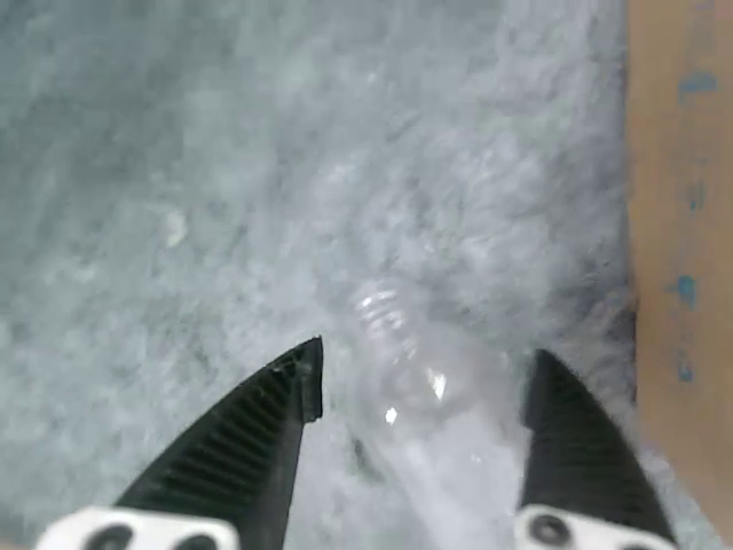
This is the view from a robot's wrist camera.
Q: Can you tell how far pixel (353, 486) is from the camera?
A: 181 millimetres
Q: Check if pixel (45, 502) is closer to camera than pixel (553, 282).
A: No
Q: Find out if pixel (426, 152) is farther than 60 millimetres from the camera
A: Yes
